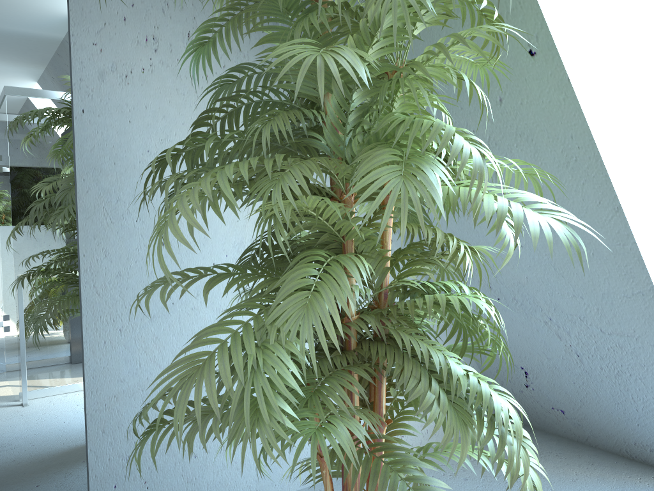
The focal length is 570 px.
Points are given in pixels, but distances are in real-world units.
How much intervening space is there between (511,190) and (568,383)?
1.92 m

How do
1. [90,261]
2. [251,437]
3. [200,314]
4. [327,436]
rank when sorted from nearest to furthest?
[251,437]
[327,436]
[90,261]
[200,314]

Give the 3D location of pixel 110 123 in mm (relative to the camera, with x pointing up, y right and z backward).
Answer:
(427, -755, -1978)

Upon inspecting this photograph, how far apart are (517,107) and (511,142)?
5.5 inches

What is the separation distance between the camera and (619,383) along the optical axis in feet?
7.68

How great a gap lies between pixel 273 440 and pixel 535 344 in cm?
199

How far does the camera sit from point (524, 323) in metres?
2.51

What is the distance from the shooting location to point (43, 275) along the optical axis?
1.88 m

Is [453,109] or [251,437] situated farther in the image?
[453,109]

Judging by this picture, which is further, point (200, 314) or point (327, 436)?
point (200, 314)

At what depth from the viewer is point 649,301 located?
194cm

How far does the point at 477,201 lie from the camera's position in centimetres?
96

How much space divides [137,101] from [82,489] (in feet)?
4.49

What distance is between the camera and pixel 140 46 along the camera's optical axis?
203 cm

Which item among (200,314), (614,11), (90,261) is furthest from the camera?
(200,314)

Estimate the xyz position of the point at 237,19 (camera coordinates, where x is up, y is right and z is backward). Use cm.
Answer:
(55, -22, -137)

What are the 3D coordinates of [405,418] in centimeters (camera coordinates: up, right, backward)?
(-40, 18, -132)

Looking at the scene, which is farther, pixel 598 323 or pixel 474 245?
pixel 474 245

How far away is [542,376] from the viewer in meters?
2.70

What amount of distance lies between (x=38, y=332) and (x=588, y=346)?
2079 millimetres

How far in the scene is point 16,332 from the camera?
184 centimetres

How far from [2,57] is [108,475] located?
4.73ft

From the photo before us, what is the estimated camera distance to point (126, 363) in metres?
2.02
